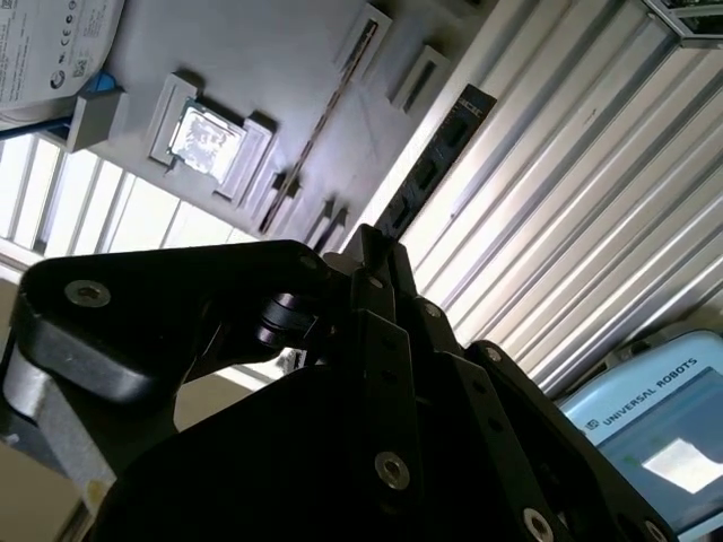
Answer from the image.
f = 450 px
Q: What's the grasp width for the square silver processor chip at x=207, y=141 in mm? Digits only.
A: 37
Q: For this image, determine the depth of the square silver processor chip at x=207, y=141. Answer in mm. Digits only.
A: 262
